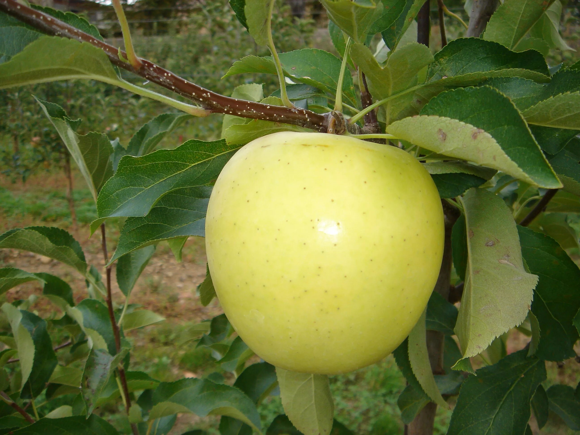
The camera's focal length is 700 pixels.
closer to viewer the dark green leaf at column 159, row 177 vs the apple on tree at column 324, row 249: The apple on tree.
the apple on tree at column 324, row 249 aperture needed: 8.1 centimetres.
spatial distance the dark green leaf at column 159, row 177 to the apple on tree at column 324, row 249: 7.7 centimetres.
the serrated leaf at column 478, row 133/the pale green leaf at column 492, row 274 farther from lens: The pale green leaf.
